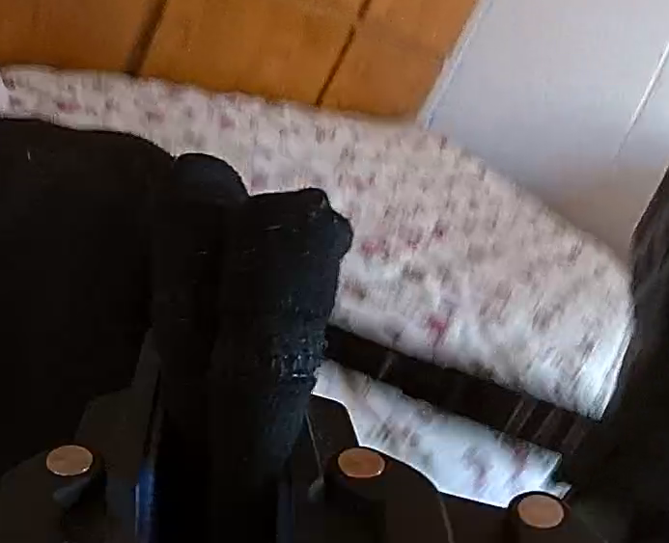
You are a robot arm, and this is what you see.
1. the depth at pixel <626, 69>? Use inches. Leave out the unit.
37.5
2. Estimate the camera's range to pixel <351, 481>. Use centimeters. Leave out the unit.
8.0
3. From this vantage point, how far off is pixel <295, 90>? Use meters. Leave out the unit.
0.851
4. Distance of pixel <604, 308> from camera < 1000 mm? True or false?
True
